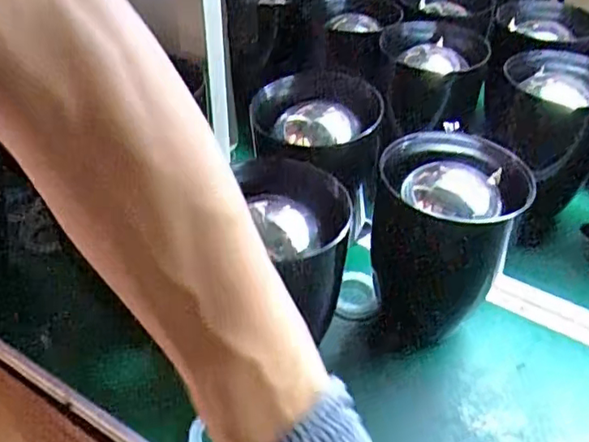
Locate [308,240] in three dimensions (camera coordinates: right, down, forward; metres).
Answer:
(0.012, 0.016, 0.493)

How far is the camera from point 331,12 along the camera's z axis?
32.76 inches

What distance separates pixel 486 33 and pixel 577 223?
28.1cm

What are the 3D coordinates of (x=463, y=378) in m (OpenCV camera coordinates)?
(0.162, 0.151, 0.571)

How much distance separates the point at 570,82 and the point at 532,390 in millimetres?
363

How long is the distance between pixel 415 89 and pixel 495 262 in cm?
28.2

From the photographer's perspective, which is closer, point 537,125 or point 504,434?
point 504,434

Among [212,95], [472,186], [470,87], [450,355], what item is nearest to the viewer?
[472,186]

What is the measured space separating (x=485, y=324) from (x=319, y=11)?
483 millimetres

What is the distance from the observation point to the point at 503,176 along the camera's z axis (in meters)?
0.538

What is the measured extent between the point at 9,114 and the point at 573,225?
698mm

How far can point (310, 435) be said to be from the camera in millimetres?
232

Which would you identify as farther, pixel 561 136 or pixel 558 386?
pixel 561 136

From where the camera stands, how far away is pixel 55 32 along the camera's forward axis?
0.560ft

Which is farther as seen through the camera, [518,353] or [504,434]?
[518,353]

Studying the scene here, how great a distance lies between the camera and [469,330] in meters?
0.615

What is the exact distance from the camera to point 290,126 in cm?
60.8

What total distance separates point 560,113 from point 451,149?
0.582ft

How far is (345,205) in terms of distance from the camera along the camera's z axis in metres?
0.472

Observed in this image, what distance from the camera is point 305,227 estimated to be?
19.33 inches

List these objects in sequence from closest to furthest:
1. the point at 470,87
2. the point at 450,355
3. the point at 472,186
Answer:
1. the point at 472,186
2. the point at 450,355
3. the point at 470,87

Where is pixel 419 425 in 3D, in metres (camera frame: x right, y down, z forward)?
(0.113, 0.184, 0.538)

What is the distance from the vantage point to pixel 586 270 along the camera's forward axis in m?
0.758
